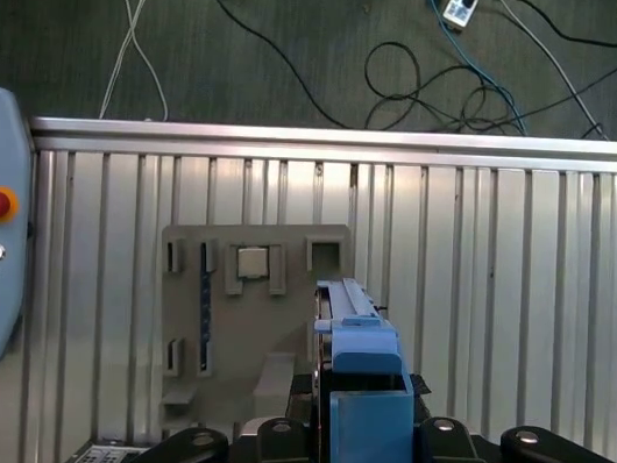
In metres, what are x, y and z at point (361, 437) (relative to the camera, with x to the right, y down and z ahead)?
(0.013, 0.052, 0.116)

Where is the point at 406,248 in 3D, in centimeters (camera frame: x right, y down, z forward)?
(11.2, 1.9, 52.1)

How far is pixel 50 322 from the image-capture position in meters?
0.528

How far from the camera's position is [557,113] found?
1352 mm

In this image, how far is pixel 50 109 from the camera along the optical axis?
1.386 metres

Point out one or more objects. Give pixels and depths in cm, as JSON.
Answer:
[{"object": "grey fixture tray", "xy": [186, 284], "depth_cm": 51.5}, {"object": "small square chip", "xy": [253, 264], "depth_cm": 50.5}, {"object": "dark floor", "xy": [304, 37], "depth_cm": 136.2}, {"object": "disk", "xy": [359, 348], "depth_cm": 12.6}]

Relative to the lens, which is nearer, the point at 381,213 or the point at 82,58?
the point at 381,213

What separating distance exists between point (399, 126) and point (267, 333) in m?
1.003

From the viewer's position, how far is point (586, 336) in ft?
1.694

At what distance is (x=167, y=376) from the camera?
508 millimetres

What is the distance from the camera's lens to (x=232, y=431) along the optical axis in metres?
0.519

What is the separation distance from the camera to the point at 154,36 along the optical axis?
137.5 centimetres

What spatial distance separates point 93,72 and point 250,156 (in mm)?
1107

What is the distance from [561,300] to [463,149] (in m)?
0.206

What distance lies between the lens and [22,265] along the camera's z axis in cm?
49.9

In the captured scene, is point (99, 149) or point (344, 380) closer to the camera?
point (344, 380)

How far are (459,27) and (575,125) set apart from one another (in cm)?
45.9

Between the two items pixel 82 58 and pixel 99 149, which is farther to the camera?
pixel 82 58
